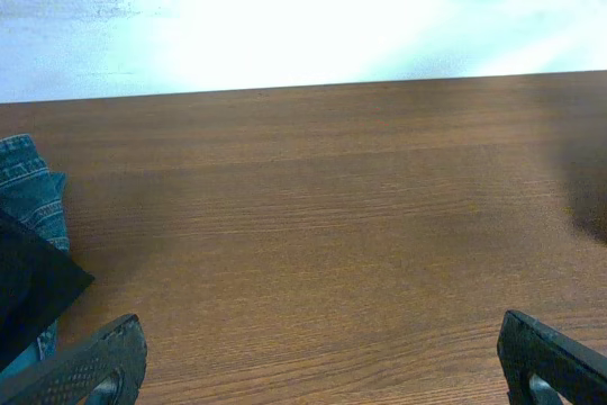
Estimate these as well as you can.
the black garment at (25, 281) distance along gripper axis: 14.4 cm
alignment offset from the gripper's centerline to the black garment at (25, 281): Left 22.2 cm; down 9.8 cm
